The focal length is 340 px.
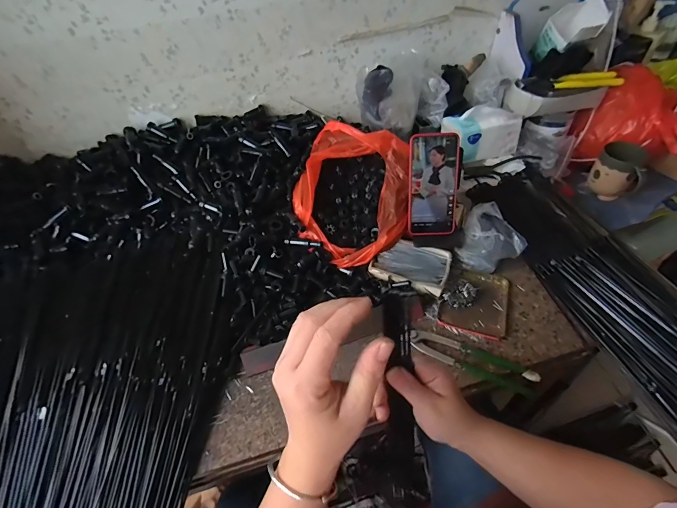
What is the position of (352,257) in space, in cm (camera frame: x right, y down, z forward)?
(2.4, 0.6, 57.4)

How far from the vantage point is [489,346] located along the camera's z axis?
0.512 metres

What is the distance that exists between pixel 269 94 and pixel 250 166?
0.677 ft

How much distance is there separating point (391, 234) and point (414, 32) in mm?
496

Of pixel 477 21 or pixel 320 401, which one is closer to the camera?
pixel 320 401

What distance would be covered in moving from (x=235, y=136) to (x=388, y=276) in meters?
0.433

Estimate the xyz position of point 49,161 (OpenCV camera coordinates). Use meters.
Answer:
(-0.613, -0.196, 0.724)

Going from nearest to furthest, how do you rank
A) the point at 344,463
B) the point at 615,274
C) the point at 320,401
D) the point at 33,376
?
the point at 320,401, the point at 33,376, the point at 615,274, the point at 344,463

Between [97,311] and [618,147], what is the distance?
1081 mm

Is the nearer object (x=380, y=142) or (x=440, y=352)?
(x=440, y=352)

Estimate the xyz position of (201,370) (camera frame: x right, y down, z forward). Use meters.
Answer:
(-0.194, 0.165, 0.482)

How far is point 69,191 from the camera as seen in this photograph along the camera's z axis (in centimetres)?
64.9

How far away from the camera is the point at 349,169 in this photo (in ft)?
2.182

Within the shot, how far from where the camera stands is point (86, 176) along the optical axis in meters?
0.664

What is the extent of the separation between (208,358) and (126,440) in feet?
0.429

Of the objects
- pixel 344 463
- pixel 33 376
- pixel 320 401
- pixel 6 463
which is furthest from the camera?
pixel 344 463

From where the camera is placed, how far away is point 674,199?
0.890 metres

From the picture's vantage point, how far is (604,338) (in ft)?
1.605

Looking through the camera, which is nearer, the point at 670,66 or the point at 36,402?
the point at 36,402

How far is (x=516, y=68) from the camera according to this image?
2.465 ft

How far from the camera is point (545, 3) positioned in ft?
2.556

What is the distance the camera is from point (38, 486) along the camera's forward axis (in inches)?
15.49

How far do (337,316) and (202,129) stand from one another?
2.196 ft
